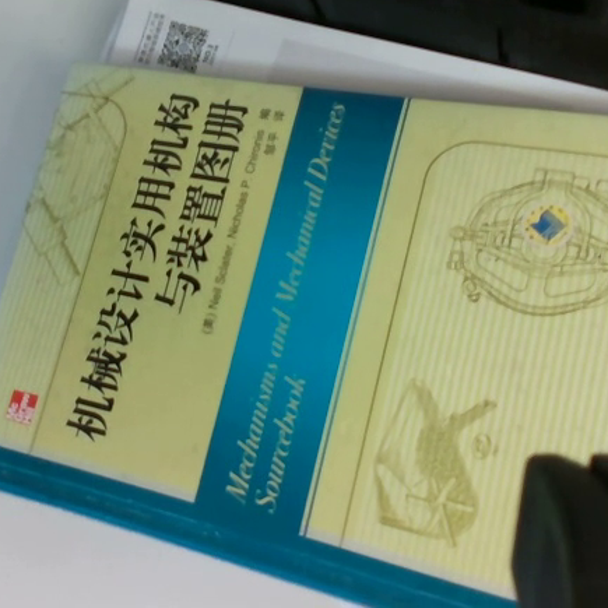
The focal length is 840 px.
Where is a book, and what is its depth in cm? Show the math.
Position in the image: (301, 317)
Opposite edges: (299, 581), (349, 93)
Span in pixels = sqrt((349 - 299)^2 + (581 - 93)^2) = 491 px
Real span ≈ 19.3 cm
Distance from the camera = focal length * real span / span in pixels = 840 * 19.3 / 491 = 33.0 cm
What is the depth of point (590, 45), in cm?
31.5
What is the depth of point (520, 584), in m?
0.118
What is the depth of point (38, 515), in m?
0.407
